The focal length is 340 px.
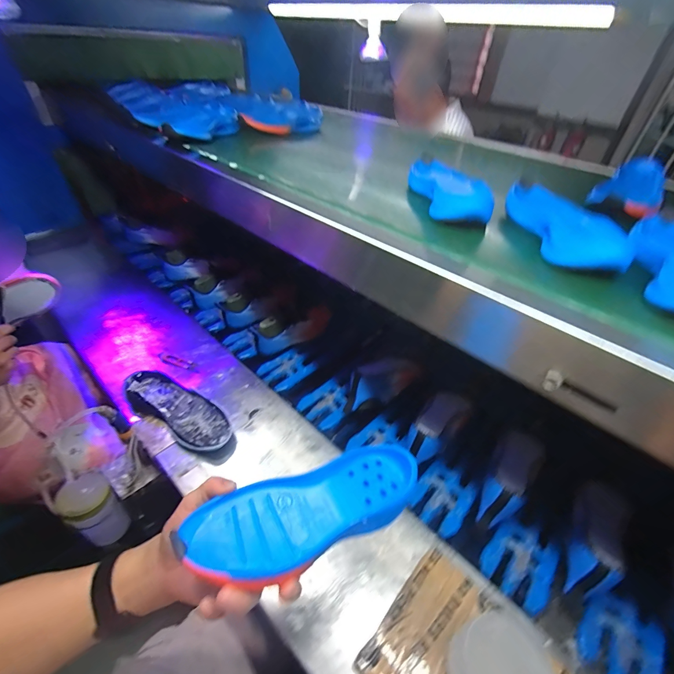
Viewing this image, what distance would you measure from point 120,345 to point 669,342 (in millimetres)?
947

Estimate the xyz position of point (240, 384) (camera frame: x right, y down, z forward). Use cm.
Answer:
(-21.1, 10.4, 73.3)

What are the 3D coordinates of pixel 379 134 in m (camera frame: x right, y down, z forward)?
(0.162, -0.772, 1.284)

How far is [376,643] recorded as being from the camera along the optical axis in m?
0.42

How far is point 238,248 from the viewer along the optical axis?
1.03 m

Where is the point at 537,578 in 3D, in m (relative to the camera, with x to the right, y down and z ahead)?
(0.312, 0.376, 0.527)

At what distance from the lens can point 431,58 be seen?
1.43 meters

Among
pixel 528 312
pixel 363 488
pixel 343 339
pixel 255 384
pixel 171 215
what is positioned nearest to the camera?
pixel 528 312

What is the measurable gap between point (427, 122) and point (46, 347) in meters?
1.59

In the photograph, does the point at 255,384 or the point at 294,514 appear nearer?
the point at 294,514

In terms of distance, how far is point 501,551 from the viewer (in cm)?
54.6

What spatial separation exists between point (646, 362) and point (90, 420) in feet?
3.38

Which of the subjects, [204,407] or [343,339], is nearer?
[204,407]

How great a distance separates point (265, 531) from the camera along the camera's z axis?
0.31 meters

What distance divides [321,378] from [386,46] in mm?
1252

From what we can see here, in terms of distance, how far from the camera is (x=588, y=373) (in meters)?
0.69

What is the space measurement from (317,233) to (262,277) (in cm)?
24.9

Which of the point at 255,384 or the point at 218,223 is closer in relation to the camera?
the point at 255,384

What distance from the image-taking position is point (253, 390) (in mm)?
721

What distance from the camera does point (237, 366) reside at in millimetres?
771

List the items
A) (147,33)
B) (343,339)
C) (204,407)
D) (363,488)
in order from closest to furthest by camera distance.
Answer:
(363,488) → (204,407) → (343,339) → (147,33)

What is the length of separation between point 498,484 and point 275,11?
5.823ft

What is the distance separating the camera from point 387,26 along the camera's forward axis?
120.3 centimetres
